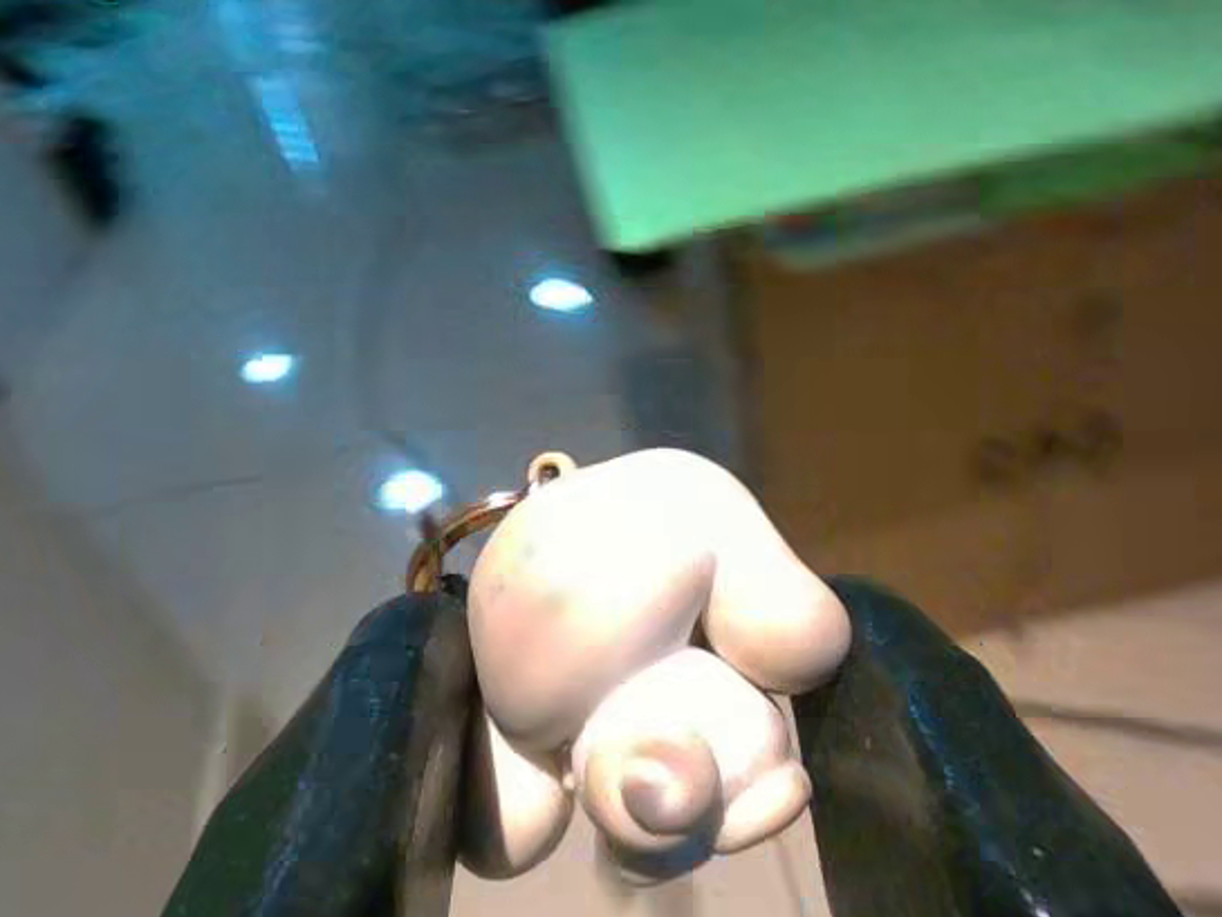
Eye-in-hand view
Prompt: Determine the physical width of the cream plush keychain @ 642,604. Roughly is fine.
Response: Best guess: 3 centimetres.

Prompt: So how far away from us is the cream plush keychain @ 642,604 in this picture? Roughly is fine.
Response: 8 centimetres, roughly.

